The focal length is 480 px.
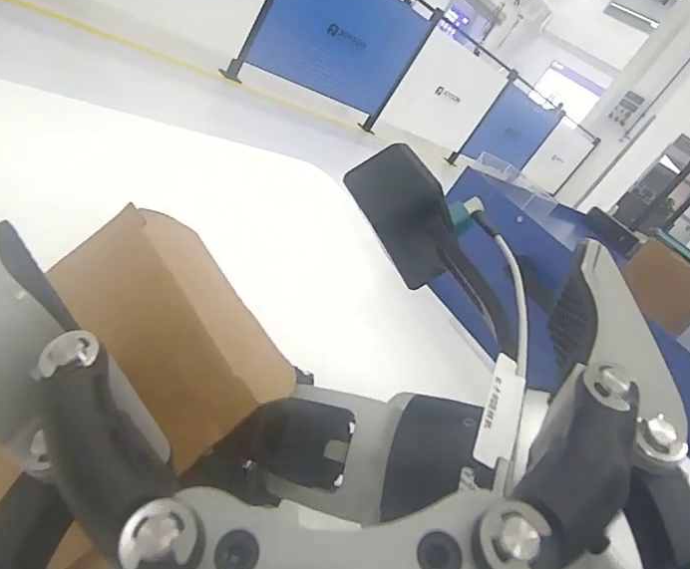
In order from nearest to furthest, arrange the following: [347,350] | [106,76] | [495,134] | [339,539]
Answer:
[339,539] < [347,350] < [106,76] < [495,134]

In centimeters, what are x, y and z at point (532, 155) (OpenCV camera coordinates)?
(224.1, -152.1, 551.9)

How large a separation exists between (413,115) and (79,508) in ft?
15.078

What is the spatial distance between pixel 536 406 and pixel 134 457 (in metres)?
0.123

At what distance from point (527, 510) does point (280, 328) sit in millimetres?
340

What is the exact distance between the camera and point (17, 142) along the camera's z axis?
38.2cm

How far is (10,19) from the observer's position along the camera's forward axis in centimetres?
211.2

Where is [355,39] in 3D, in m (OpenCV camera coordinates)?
(0.081, -1.871, 3.450)

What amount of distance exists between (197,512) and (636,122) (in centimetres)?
673.9

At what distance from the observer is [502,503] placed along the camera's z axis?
67mm

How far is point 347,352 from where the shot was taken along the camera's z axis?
1.391ft

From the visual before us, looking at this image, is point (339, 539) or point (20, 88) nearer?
point (339, 539)

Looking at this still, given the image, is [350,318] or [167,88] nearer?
[350,318]

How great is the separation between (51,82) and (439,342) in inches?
85.21

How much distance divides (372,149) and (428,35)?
106.7cm

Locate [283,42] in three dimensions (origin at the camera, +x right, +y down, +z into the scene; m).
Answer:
(-0.439, -1.723, 3.216)

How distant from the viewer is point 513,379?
15.5 cm

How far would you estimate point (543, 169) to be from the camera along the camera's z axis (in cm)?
581.7

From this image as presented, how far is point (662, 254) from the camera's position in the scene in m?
0.532

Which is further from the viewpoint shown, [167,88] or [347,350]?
[167,88]

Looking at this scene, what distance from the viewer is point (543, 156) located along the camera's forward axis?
5.650 meters

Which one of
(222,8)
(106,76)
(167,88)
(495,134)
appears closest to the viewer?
(106,76)

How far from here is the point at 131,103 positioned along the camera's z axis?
2.180 m
